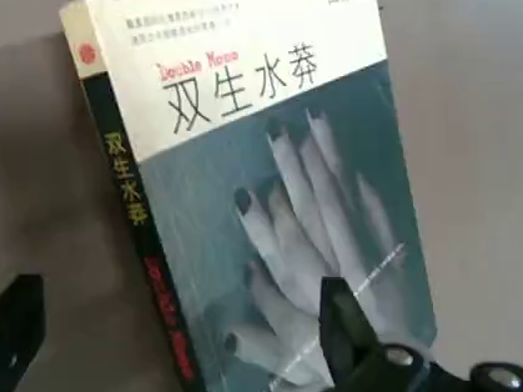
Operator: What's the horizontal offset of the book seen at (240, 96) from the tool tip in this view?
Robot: The left-right offset of the book seen at (240, 96) with respect to the end effector is 1.9 centimeters right.
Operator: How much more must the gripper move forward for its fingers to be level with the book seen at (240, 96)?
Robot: The fingertips would draw level with the book seen at (240, 96) after a forward move of 2.9 centimeters.
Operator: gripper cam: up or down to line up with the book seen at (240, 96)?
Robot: Aiming the end effector at the book seen at (240, 96) requires, in the camera image, a move up.
